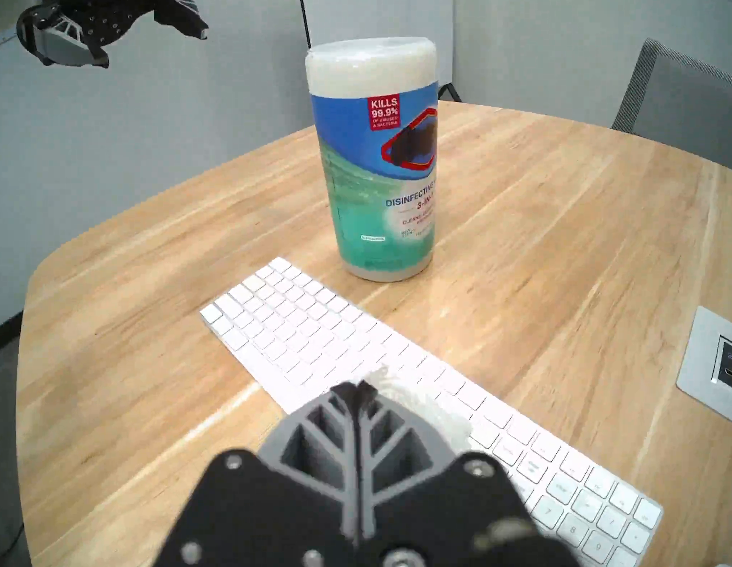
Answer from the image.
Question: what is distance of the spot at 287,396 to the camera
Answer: The distance between the lens and the spot at 287,396 is 27.7 cm.

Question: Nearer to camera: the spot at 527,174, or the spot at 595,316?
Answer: Looking at the spot at 527,174 and the spot at 595,316, what sits nearer the lens is the spot at 595,316.

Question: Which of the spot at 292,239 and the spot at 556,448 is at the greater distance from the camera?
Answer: Ranking the spot at 292,239 and the spot at 556,448 by depth, the farther comes out as the spot at 292,239.

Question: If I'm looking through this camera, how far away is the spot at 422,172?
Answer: The distance between the lens and the spot at 422,172 is 30.2 cm.

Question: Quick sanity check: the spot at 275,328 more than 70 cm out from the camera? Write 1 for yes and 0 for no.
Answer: 0

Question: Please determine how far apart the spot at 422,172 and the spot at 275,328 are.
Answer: From the spot at 422,172 to the spot at 275,328 it is 19.6 cm.

